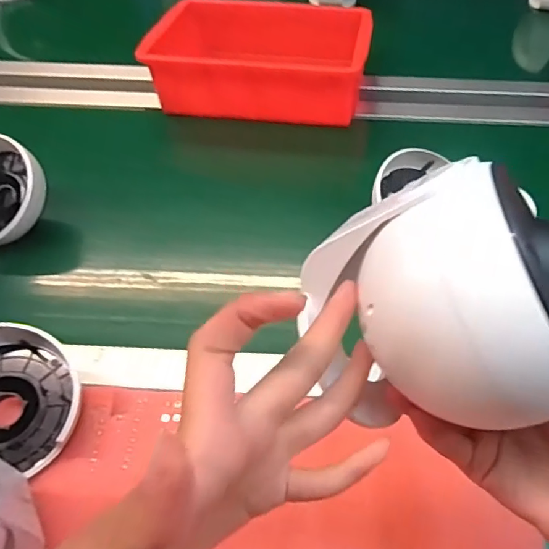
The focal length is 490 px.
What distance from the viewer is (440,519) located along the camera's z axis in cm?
31.5

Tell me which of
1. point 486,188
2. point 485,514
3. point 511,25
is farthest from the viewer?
point 511,25

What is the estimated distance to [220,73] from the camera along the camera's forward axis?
25.86 inches

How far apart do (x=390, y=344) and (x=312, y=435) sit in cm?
5.0

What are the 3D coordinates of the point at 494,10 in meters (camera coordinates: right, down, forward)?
(0.466, -0.552, 0.959)

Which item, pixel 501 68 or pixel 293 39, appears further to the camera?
pixel 501 68

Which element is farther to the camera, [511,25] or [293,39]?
[511,25]

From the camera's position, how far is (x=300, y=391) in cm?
19.4

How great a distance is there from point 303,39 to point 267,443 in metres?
0.741

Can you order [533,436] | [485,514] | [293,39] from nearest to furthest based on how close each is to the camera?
1. [533,436]
2. [485,514]
3. [293,39]

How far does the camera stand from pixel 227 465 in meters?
0.163

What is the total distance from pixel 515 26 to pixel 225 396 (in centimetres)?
109.6

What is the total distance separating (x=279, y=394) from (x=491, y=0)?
1.076m

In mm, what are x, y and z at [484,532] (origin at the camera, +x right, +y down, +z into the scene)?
(141, 171, 305)

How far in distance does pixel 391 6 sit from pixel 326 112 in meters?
0.504

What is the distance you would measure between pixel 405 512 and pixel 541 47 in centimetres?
100.2

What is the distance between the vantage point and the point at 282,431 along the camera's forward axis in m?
0.195

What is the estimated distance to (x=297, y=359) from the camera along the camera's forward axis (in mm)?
195

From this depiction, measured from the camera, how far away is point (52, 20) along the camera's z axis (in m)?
1.253

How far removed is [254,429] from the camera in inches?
6.93

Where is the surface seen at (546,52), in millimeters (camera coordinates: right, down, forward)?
(576, -466, 945)

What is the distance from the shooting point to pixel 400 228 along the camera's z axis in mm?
196
